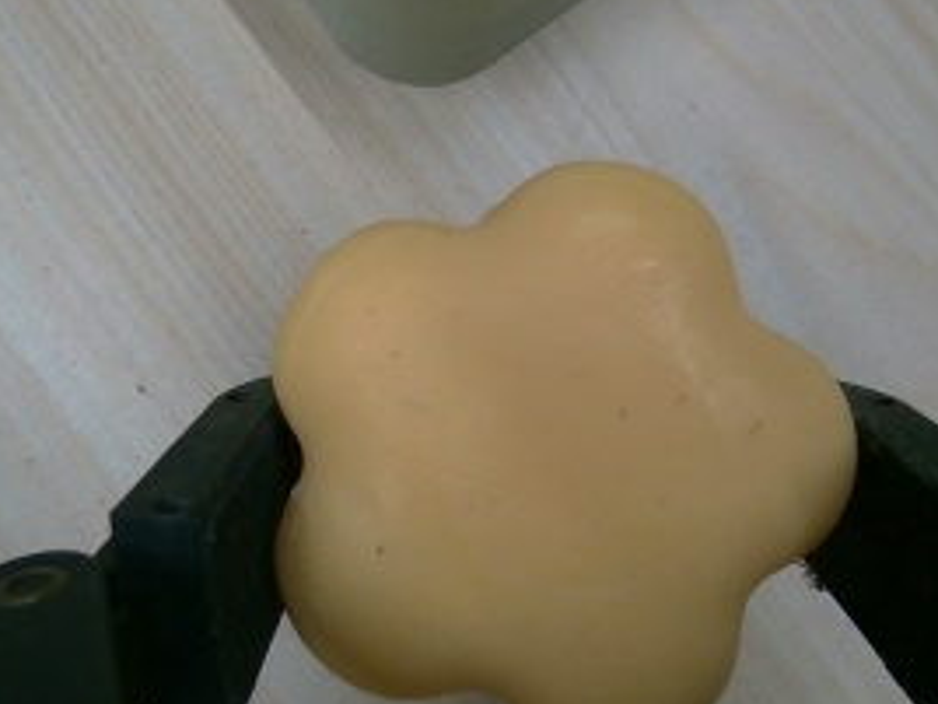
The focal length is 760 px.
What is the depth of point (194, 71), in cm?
14.6
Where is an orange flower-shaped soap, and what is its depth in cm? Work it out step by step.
Location: (579, 439)
Edge pixels: (306, 458), (852, 458)
Size in the image = 852 - 306 = 546 px
True size: about 5.5 cm
Depth = focal length * true size / size in the image = 760 * 5.5 / 546 = 7.7 cm
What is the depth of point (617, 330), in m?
0.073
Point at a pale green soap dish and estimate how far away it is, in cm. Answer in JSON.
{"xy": [425, 19], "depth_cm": 12.7}
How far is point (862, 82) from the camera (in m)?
0.158
